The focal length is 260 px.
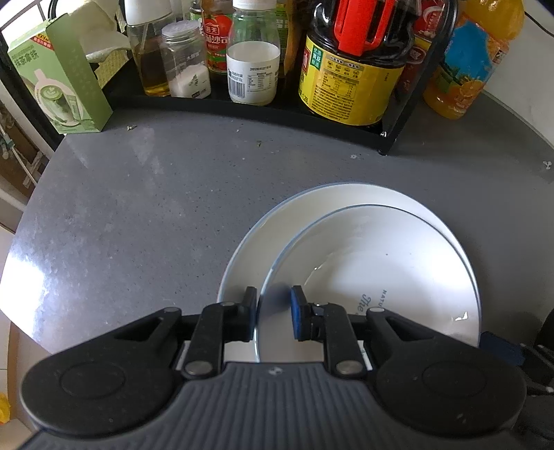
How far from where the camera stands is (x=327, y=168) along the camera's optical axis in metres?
0.242

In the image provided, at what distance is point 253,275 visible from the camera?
5.99 inches

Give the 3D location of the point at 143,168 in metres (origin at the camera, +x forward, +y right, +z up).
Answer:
(0.231, -0.131, 0.064)

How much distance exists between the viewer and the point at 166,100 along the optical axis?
24.6cm

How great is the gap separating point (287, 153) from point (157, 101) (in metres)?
0.167

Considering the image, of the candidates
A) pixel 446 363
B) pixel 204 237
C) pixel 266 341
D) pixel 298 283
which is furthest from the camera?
pixel 204 237

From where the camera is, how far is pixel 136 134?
24.8 centimetres

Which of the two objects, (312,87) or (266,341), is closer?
(266,341)

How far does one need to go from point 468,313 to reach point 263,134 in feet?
0.819

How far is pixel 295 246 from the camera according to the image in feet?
0.509

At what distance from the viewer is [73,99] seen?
0.193 m

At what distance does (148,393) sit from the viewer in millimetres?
47

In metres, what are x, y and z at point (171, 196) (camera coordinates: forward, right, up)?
(0.221, -0.093, 0.033)

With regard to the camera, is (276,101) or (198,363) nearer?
(198,363)

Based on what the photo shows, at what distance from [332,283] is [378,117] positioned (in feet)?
0.578

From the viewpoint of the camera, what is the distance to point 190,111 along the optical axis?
10.35 inches

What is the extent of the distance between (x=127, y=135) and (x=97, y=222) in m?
0.110

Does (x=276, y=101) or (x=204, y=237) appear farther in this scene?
(x=276, y=101)

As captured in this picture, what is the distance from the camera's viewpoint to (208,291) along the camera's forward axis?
192 millimetres

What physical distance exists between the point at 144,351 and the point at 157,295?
13.9 cm

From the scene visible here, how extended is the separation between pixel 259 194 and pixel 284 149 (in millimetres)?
58

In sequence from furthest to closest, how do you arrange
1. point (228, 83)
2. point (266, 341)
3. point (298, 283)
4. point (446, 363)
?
point (228, 83)
point (298, 283)
point (266, 341)
point (446, 363)

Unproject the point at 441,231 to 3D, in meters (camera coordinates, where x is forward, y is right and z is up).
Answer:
(0.170, 0.130, 0.001)
